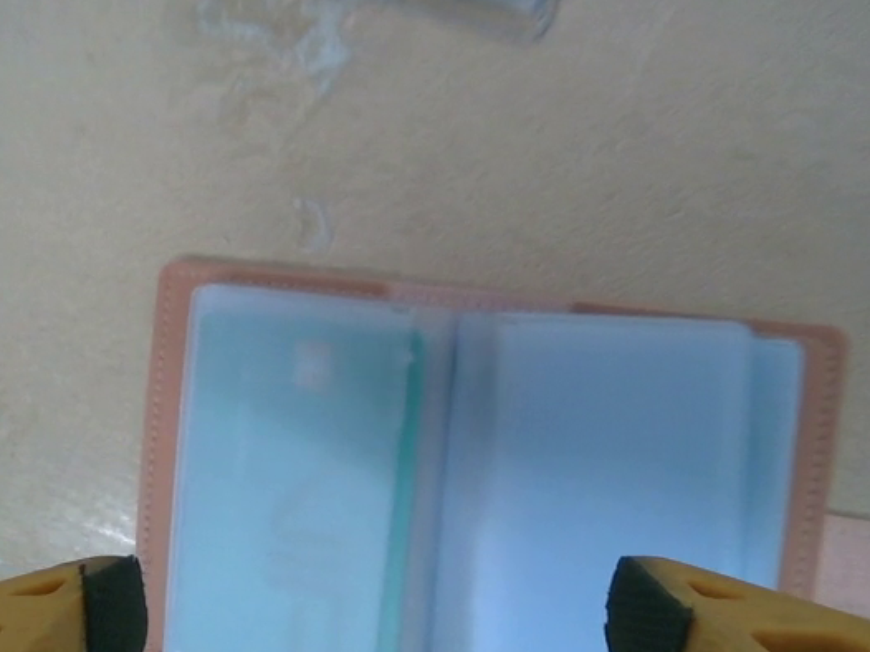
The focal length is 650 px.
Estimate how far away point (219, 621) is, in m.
0.161
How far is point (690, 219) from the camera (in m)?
0.148
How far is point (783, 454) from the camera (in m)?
0.139
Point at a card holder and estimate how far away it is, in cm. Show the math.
Location: (419, 571)
Edges: (144, 470), (816, 552)
Size in the image = sqrt((816 - 144)^2 + (552 - 470)^2) = 677 px
Physical size ≈ 16.2 cm
Distance = focal length * physical size / size in the image = 650 * 16.2 / 677 = 15.6 cm
